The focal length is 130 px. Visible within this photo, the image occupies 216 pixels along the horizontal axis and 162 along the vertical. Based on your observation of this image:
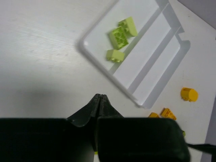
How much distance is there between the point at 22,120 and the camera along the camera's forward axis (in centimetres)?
3.4

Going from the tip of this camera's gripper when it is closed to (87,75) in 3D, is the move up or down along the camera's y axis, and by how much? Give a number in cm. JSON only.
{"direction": "up", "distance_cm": 3.3}

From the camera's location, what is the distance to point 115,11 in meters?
0.319

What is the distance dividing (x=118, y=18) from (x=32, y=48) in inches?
8.24

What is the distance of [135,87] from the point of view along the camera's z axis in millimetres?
383

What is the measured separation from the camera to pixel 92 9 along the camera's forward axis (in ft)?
0.970

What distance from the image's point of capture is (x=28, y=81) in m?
0.259

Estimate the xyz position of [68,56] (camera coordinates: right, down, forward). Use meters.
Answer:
(-0.079, -0.055, 0.287)

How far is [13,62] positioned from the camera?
24.3 centimetres

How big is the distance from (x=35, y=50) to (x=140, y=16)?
10.90 inches

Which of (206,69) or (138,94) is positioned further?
(206,69)

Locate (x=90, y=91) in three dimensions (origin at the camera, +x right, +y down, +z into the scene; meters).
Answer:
(-0.036, 0.023, 0.322)

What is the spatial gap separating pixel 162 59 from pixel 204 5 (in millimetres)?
223

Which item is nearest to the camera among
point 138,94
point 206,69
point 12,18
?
point 12,18

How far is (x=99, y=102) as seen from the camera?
114mm

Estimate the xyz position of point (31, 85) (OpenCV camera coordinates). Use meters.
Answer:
(-0.147, 0.007, 0.263)

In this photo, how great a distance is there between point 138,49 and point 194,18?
0.274 meters

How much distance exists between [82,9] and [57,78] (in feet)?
0.516

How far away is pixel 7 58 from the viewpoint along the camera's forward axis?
23.8cm

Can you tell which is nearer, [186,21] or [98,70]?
[98,70]

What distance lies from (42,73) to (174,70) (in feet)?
1.204

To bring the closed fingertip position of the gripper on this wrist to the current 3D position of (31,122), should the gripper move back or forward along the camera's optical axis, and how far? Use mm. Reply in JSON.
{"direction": "back", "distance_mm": 116}

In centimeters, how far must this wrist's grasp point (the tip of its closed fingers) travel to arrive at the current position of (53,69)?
17.0

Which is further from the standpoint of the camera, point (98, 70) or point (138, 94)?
point (138, 94)

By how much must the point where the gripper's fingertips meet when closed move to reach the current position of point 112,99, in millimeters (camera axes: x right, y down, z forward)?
(24, 28, 204)

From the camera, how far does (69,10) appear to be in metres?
0.273

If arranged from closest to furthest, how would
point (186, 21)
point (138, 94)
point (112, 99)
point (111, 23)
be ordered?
point (111, 23), point (112, 99), point (138, 94), point (186, 21)
